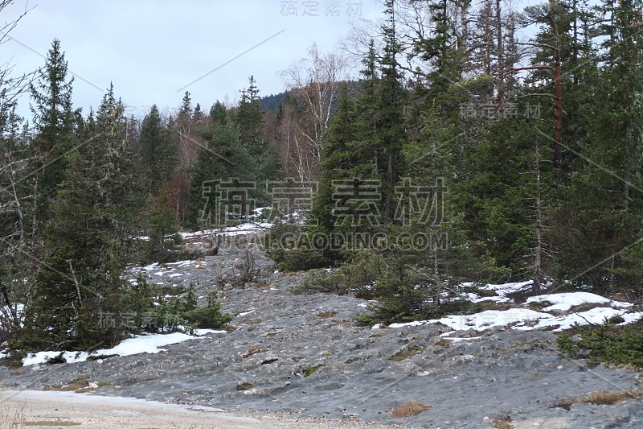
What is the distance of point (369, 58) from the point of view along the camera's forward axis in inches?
978

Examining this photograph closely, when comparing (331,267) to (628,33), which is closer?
(628,33)

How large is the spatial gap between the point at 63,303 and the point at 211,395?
6312mm

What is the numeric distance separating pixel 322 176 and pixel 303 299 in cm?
814

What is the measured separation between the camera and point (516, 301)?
1529cm

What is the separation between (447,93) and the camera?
78.5 ft

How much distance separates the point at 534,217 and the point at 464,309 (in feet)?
16.4

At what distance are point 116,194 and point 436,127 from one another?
9270 millimetres

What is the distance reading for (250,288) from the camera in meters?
24.7

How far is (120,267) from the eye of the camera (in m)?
14.7

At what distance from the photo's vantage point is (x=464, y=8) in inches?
1132

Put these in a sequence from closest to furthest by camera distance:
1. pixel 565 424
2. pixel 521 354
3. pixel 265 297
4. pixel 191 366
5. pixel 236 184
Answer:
pixel 565 424 → pixel 521 354 → pixel 191 366 → pixel 265 297 → pixel 236 184

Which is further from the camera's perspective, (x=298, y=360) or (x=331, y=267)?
(x=331, y=267)

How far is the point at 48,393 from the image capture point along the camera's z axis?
1093 cm

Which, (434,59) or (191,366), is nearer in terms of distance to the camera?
(191,366)

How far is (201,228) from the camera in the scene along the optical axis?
44.7 meters

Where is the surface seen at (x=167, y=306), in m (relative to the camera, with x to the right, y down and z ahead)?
(-4.55, 2.71, 16.22)

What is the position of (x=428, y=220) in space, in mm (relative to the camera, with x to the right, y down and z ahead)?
(2833, 149, 14484)

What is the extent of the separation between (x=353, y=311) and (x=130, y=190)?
7489 millimetres

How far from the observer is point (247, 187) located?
47.3 metres

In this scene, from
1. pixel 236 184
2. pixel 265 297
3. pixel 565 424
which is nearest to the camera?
pixel 565 424

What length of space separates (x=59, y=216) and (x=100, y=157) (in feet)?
6.38

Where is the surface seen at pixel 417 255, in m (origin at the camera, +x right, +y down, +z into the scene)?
(2.56, 1.09, 14.63)
